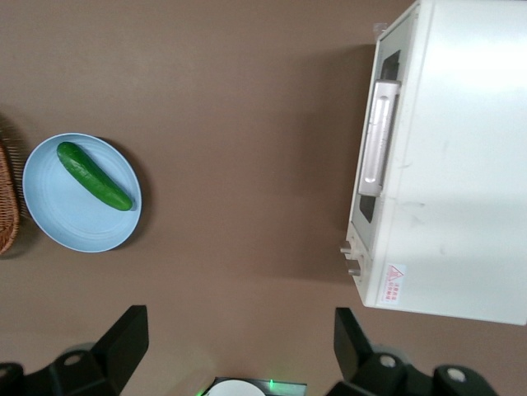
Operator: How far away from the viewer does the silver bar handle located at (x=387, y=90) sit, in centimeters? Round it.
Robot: About 35 centimeters.
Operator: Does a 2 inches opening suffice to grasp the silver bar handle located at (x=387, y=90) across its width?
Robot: yes
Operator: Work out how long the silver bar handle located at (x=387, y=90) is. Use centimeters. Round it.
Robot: I'd say 13 centimeters.
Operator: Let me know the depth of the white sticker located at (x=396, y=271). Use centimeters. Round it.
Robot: Depth: 39 centimeters.
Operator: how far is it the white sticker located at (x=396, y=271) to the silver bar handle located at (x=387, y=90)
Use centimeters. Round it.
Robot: roughly 21 centimeters
